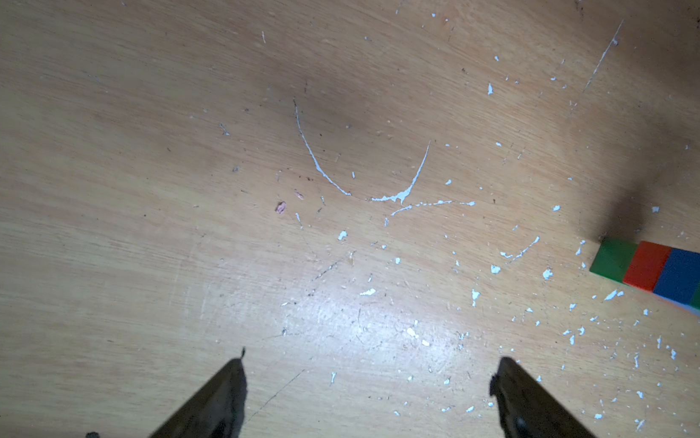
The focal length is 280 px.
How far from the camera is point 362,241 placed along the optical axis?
21.2 centimetres

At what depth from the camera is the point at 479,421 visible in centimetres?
25.4

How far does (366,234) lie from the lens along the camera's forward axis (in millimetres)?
211

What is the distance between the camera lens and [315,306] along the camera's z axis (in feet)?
0.70

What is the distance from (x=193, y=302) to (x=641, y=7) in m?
0.40

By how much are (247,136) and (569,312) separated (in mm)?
299

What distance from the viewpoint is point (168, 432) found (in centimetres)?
6.8

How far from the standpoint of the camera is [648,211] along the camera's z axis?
9.59 inches

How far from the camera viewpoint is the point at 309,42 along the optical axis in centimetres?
18.5

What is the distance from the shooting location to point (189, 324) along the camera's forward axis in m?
0.20

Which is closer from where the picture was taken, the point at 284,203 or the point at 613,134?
the point at 284,203

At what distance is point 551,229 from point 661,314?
15.6 cm

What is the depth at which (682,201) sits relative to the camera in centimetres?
24.8

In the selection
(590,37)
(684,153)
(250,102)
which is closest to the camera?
(250,102)

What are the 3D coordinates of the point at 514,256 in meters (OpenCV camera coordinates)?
(0.137, 0.028, 0.232)

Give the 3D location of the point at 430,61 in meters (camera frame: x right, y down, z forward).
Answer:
(0.058, -0.105, 0.197)

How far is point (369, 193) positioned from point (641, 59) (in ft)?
0.81

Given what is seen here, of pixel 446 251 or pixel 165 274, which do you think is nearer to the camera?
pixel 165 274

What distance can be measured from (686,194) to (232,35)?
397 mm

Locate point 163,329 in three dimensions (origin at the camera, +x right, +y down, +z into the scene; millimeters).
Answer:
(-127, 71, 203)

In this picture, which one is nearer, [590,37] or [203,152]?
[203,152]

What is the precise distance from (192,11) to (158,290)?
0.550 feet

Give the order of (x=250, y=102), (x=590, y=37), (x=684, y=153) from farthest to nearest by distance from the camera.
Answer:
(x=684, y=153) → (x=590, y=37) → (x=250, y=102)
